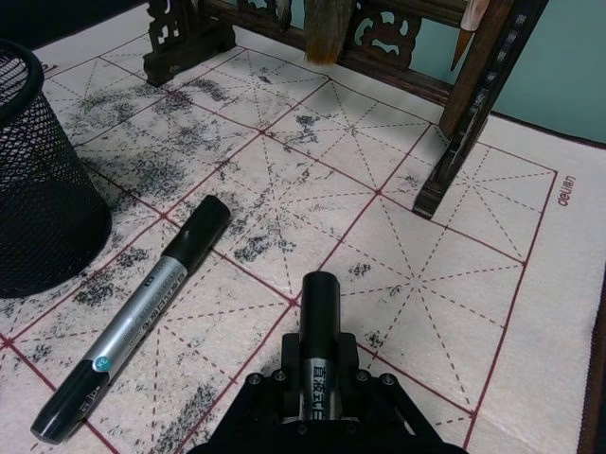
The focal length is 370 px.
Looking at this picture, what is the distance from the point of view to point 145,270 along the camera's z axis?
0.204 m

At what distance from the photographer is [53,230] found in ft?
0.583

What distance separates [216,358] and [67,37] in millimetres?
361

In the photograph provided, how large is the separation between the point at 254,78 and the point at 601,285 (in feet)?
0.960

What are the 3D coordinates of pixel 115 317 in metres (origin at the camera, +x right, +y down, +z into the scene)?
(-0.087, 0.042, 0.173)

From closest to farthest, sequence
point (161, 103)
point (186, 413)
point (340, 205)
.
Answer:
point (186, 413)
point (340, 205)
point (161, 103)

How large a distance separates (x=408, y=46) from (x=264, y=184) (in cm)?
12.3

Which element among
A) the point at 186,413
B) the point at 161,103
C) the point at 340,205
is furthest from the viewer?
the point at 161,103

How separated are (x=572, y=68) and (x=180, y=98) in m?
0.300

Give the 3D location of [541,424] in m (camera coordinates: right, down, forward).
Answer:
(0.106, 0.087, 0.163)

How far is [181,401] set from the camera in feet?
0.540

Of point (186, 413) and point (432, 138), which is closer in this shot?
point (186, 413)

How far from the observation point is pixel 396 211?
0.238m

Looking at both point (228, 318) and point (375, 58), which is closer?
point (228, 318)

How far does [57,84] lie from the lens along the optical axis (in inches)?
12.26

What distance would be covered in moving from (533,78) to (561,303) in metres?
0.184

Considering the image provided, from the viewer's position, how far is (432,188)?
8.86 inches

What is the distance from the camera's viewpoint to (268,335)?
0.607 feet

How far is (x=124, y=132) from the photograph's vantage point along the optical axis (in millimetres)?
276

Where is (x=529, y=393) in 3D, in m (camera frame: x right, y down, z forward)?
(0.106, 0.077, 0.171)

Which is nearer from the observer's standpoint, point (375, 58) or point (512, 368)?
point (512, 368)

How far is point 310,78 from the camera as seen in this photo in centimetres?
33.0

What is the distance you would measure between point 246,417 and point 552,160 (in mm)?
279
